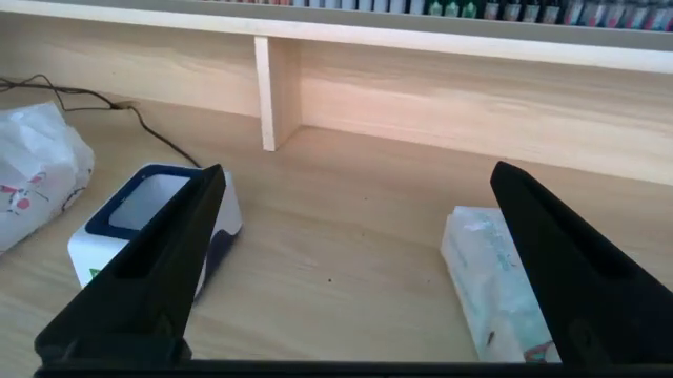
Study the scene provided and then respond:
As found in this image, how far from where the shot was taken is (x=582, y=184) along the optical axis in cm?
43.7

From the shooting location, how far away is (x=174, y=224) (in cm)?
9.0

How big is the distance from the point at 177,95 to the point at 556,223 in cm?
63.9

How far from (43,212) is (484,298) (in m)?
0.429

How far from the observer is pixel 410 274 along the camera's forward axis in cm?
31.4

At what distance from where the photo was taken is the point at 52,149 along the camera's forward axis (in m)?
0.415

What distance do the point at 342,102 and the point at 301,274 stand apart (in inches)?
11.99

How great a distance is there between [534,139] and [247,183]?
15.36 inches

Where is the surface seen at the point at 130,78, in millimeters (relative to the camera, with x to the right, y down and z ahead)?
(-370, -200, 615)

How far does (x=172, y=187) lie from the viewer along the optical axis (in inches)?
12.70

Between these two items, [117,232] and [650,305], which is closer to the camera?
[650,305]

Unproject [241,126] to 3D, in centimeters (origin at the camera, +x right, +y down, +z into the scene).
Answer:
(-15.2, -10.1, 55.4)

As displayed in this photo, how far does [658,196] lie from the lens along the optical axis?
16.38 inches

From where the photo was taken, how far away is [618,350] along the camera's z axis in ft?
0.226

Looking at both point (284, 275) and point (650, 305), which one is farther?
point (284, 275)

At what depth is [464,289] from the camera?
28.5cm

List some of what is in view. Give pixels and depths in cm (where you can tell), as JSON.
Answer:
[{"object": "white scanner", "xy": [147, 214]}, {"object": "pale teal wrapped packet", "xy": [489, 278], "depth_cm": 25.5}]
